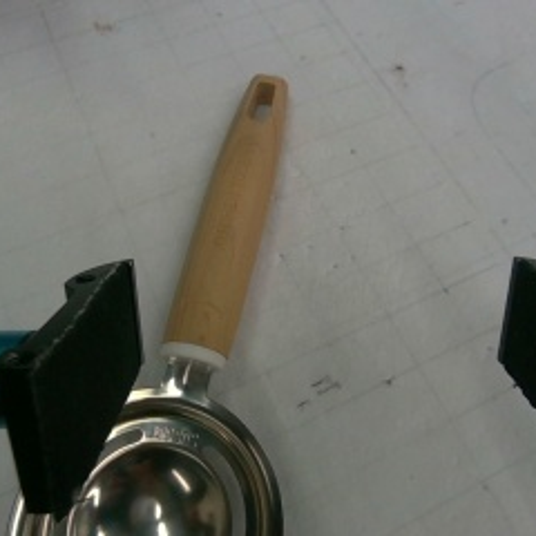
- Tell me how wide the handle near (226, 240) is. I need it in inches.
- 0.8 inches
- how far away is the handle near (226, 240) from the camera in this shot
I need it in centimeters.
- 16.0 centimeters
